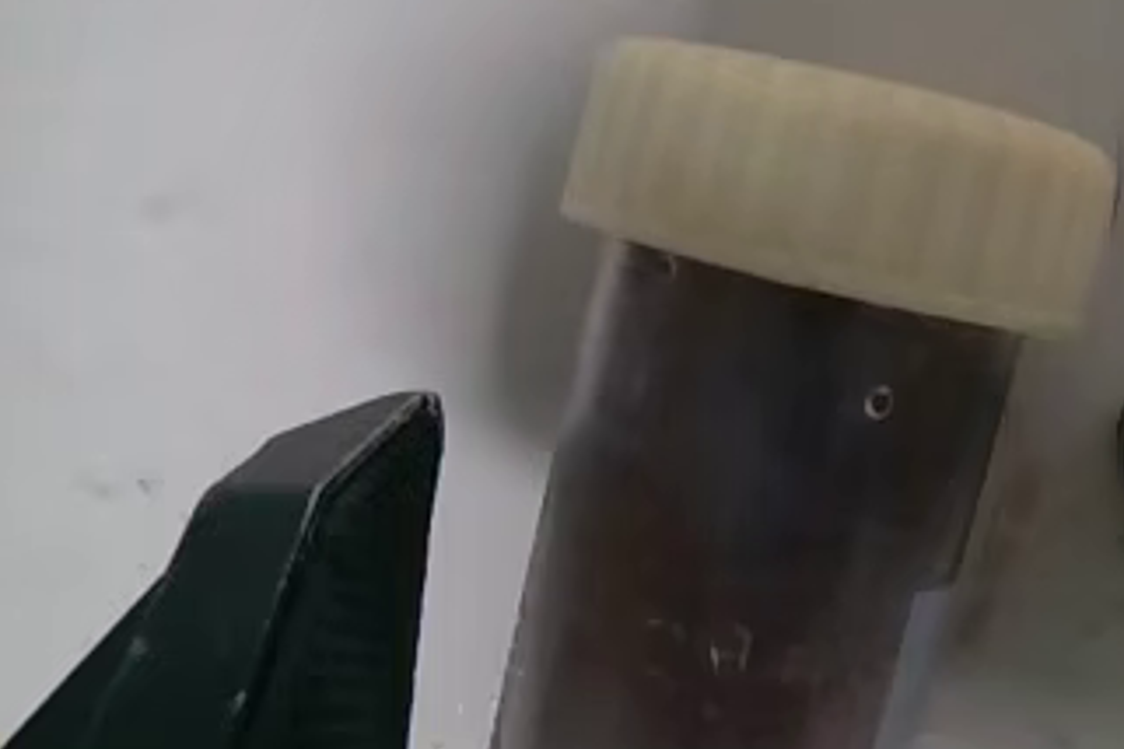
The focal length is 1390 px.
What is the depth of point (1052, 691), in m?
0.10
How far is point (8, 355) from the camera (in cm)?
13.1
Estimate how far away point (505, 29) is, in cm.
11.3
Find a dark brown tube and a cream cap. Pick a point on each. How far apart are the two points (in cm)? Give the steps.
Dark brown tube: pixel (740, 656), depth ≈ 8.9 cm
Cream cap: pixel (835, 183), depth ≈ 8.2 cm
Difference in the image plane ≈ 3.0 cm
Depth difference = 8.9 − 8.2 = 0.7 cm
Total distance = √(difference in the image plane² + depth difference²) = √(3.0² + 0.7²) = 3.1 cm
